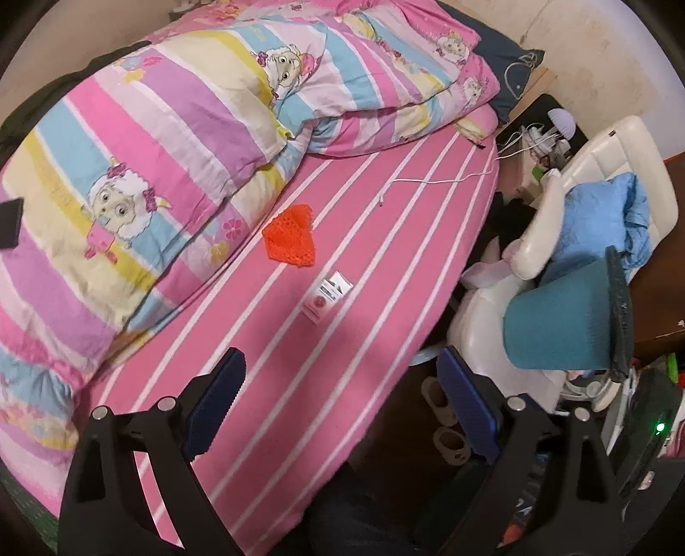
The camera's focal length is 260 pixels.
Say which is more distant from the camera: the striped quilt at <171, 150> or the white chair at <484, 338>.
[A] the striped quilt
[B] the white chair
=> B
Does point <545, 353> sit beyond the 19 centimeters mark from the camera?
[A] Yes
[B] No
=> A
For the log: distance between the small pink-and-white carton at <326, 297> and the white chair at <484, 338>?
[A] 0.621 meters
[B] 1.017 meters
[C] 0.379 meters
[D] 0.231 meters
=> C
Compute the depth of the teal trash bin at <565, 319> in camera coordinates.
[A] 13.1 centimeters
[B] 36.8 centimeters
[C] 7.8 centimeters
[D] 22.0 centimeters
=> B
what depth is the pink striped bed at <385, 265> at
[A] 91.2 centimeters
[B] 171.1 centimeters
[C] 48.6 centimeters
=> C
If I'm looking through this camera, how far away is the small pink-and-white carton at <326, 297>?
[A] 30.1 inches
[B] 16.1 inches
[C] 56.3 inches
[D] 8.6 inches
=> B
